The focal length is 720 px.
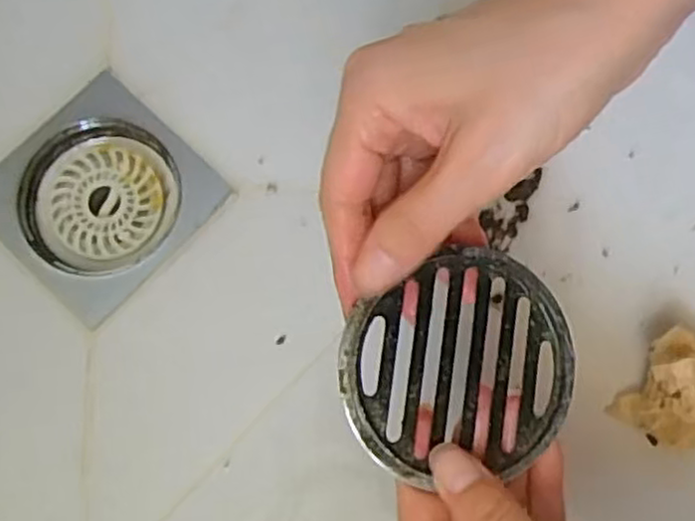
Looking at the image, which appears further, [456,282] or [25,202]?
[25,202]

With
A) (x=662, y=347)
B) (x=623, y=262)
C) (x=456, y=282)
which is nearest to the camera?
(x=456, y=282)

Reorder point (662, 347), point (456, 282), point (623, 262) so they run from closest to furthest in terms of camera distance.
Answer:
point (456, 282)
point (662, 347)
point (623, 262)

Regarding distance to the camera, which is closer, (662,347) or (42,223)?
(662,347)

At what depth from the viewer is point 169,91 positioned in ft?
1.256

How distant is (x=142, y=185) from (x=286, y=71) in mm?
97

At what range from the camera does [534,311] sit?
0.805 ft

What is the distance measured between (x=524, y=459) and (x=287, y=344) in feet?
0.457

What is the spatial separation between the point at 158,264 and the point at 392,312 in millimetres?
165

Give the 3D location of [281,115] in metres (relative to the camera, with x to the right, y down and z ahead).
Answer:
(-0.034, -0.076, 0.380)

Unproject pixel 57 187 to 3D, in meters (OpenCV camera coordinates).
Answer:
(-0.152, -0.038, 0.381)

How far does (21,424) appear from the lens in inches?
13.52

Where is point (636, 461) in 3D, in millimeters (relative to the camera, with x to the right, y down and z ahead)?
(135, 94, 335)

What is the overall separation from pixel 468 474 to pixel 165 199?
0.751ft

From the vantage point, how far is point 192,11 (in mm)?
391

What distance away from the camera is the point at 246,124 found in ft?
1.243

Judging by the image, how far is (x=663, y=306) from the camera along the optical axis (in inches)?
13.57

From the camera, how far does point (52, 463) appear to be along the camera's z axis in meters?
0.339

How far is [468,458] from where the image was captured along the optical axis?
0.745 feet

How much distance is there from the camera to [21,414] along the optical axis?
0.344 meters

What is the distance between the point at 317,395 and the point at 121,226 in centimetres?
13.7

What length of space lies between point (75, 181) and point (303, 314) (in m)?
0.143

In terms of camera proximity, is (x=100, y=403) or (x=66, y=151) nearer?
(x=100, y=403)
